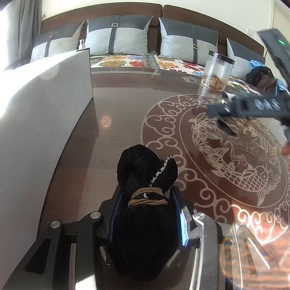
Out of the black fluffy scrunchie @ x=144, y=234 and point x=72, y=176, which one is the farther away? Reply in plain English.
As for the black fluffy scrunchie @ x=144, y=234 and point x=72, y=176, the farther away is point x=72, y=176.

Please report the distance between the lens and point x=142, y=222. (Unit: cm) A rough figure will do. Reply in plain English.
In this image, the depth of point x=142, y=222 is roughly 7 centimeters.

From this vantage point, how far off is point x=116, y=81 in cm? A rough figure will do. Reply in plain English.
The distance from the camera to point x=116, y=81 is 32 centimeters.

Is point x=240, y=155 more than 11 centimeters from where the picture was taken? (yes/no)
yes

